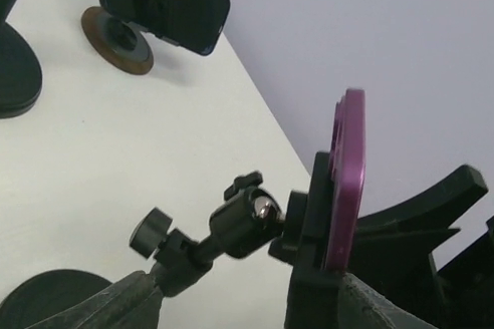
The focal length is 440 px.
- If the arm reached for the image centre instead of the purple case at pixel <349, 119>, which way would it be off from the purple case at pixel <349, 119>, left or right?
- Left.
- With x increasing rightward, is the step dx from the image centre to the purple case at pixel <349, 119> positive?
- Yes.
